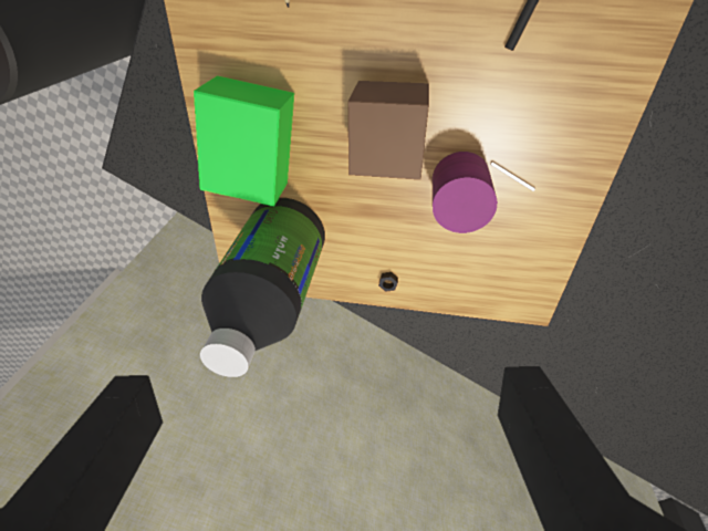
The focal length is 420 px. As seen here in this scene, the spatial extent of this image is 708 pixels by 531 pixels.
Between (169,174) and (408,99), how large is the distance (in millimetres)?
214

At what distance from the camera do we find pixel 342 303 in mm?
415

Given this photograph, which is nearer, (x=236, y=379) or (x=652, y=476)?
(x=652, y=476)

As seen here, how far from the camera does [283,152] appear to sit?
30.3 cm

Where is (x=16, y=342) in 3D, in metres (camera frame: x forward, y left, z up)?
(2.043, 1.648, -0.375)

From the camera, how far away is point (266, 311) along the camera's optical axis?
0.882 ft

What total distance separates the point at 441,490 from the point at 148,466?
50.2 cm

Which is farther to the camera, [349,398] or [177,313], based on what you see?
[349,398]

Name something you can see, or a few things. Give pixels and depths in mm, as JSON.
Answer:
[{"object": "cylinder", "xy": [462, 193], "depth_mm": 278}, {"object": "bottle", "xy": [260, 284], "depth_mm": 269}, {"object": "nut", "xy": [388, 285], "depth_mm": 387}, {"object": "block", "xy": [387, 128], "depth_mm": 255}]

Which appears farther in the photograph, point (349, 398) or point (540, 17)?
point (349, 398)

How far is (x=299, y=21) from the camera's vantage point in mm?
269

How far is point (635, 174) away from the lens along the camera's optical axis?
0.298 m

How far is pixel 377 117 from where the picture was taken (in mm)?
252

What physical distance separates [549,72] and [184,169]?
11.05 inches

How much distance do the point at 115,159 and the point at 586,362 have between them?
474mm

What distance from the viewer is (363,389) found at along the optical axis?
80.8 cm

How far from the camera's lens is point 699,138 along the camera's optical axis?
0.912 ft

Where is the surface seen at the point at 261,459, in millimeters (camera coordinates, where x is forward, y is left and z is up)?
(615, 136, -285)
